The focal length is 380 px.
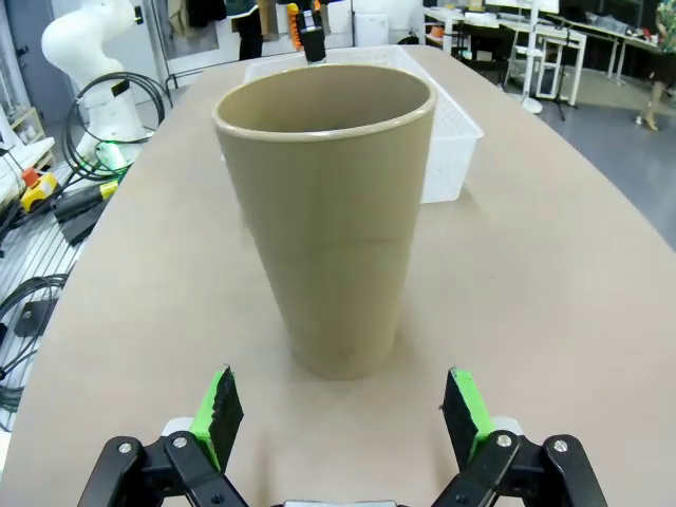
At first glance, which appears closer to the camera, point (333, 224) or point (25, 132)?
point (333, 224)

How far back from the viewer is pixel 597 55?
142.11 inches

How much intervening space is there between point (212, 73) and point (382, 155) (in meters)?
0.86

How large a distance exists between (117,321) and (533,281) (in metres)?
0.33

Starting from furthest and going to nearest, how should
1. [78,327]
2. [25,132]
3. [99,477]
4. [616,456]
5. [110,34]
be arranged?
[25,132] > [110,34] > [78,327] > [616,456] > [99,477]

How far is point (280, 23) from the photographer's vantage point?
131.52 inches

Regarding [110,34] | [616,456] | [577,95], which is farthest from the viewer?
[577,95]

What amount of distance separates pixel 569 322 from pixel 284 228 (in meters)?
0.22

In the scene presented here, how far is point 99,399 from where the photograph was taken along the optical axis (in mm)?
216

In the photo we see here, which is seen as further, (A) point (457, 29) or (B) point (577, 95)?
(B) point (577, 95)

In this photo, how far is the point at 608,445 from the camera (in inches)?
6.71

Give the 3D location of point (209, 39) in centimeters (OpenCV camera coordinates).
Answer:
(-137.5, -239.3, 338.7)

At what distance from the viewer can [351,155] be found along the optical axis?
0.370 ft

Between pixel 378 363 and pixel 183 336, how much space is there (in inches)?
5.47

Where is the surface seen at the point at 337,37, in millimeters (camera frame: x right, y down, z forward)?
(-25, -2469, 3626)

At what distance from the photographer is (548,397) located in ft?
0.66

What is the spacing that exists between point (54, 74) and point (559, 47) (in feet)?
17.17

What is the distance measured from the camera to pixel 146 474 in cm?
8.2

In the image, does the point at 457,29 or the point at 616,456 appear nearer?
the point at 616,456

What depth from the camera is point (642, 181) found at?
78.10 inches

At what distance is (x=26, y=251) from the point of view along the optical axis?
1.927 ft

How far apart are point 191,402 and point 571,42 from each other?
367.6cm

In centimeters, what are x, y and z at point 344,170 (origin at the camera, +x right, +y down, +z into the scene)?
(0.2, -3.0, 11.6)
